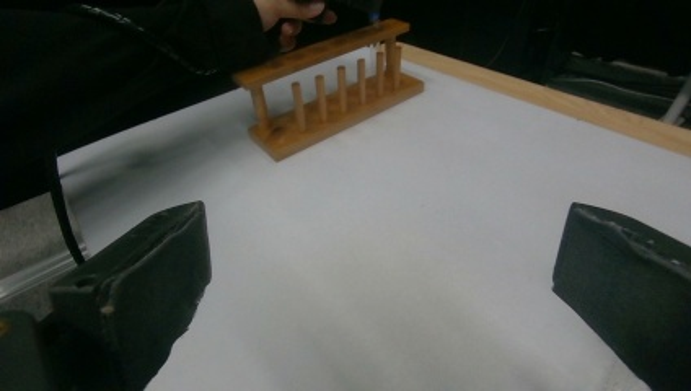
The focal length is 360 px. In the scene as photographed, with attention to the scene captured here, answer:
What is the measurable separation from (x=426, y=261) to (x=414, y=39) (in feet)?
4.823

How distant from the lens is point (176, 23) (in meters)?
0.319

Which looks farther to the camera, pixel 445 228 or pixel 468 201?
pixel 468 201

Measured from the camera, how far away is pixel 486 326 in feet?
0.788

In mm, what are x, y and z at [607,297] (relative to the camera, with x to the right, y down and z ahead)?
(56, 22, 74)

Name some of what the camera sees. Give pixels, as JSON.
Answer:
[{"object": "rack", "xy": [333, 85]}]

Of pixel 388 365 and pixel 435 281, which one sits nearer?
pixel 388 365

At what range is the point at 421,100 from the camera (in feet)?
1.576

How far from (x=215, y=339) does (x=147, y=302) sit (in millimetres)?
207

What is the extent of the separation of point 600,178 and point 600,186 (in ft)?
0.044

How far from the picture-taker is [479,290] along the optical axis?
10.26 inches

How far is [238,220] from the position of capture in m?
0.333

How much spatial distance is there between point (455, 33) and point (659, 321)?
1.642 meters

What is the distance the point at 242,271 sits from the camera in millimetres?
289

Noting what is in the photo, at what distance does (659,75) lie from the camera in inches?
66.50

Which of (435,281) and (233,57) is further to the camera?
(233,57)

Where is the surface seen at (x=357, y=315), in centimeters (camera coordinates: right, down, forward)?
(0.9, 8.6, 25.3)

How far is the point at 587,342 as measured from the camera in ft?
0.745
